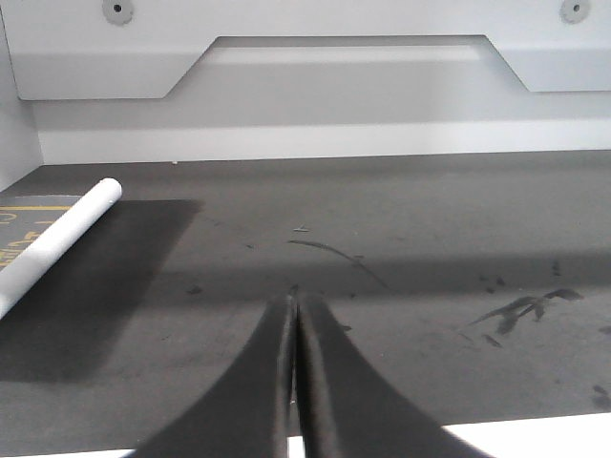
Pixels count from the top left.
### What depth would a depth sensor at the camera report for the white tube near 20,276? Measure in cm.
42.6 centimeters

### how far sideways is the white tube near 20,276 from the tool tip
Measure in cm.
24.2 centimeters to the left

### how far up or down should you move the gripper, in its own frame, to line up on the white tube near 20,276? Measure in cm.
14.3 centimeters down

